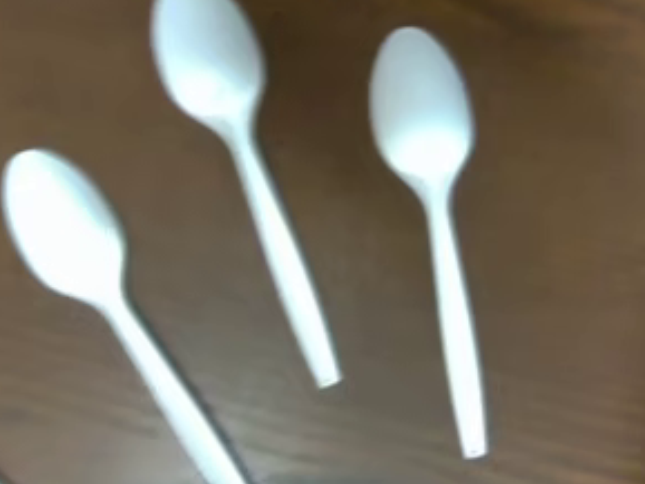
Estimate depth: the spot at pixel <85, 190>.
Depth: 28.1 centimeters.
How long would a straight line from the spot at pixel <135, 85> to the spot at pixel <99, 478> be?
I get 15.5 centimeters.
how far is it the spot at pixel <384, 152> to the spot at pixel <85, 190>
Just about 11.6 centimeters.
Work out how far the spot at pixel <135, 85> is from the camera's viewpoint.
28.3 centimeters.
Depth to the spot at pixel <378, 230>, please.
It's about 28.4 centimeters away.
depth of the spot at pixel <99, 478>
It's about 28.4 centimeters away.
